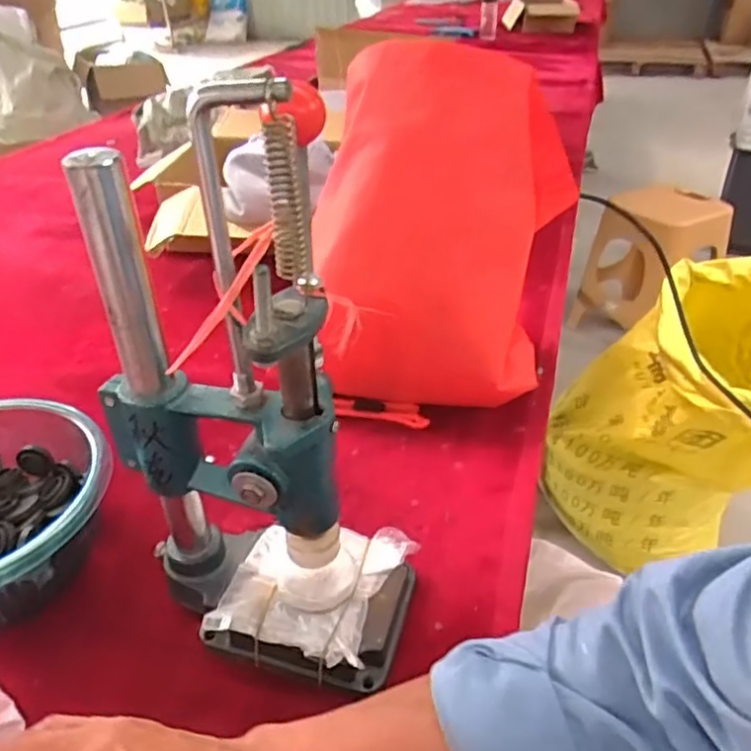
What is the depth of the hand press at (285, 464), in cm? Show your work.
Endpoints: (211, 81), (336, 688)
Real size ≈ 40.0 cm
Size in pixels = √((336 − 211)² + (688 − 81)²) = 620 px
Focal length ≈ 630 px
Depth = focal length × real size / size in pixels = 630 × 40.0 / 620 = 40.6 cm
